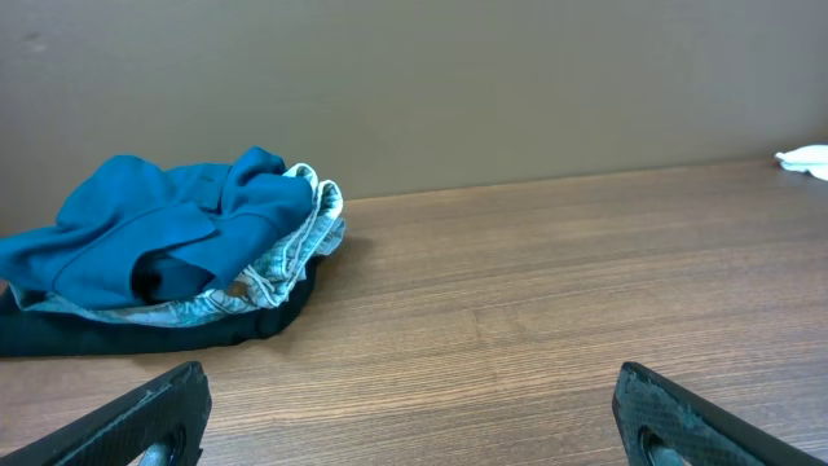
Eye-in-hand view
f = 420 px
> In the direction the gripper is pointing, how far off is the black garment near column 39, row 334? Reply in plain English.
Approx. 21.4 cm.
> For the next grasp on the black garment near column 39, row 334, shift left or shift right? Reply in plain English.
Confirmed: left.
> Figure out whether the blue garment near column 153, row 221 lies left or right of the hand. Reply in plain English.
Left for the blue garment near column 153, row 221.
> Depth estimate for the blue garment near column 153, row 221, please. Reply in plain English.
About 34.4 cm.
